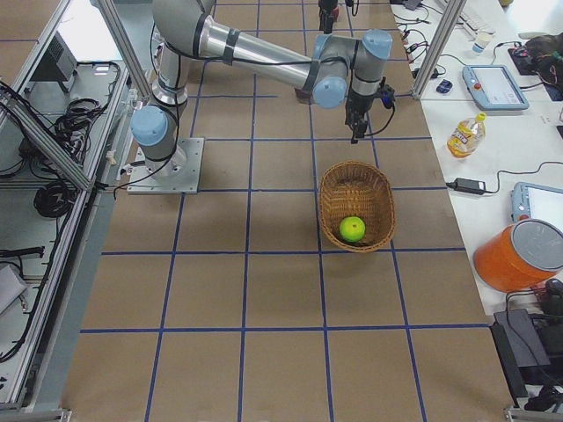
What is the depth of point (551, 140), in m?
1.391
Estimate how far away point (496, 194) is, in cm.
125.6
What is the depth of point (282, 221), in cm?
112.0
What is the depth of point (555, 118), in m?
1.453
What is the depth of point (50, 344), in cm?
169.0
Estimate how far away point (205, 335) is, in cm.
93.7
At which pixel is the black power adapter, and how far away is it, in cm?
(459, 184), 126.1 cm
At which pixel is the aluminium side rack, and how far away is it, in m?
(62, 113), 2.259 m
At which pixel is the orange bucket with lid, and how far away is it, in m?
(524, 254), 0.915 m
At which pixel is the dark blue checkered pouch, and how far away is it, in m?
(444, 86), 1.528 m
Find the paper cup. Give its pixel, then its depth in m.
(483, 38), 1.626 m
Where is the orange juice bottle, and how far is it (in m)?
(466, 135), 1.261 m
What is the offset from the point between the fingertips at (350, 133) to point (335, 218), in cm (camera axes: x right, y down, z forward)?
-4.4, 28.3, 3.2
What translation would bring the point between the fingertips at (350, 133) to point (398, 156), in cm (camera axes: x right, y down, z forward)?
22.3, 5.1, 18.2
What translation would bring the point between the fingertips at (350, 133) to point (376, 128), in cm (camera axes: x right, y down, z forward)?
16.0, -7.3, 24.7
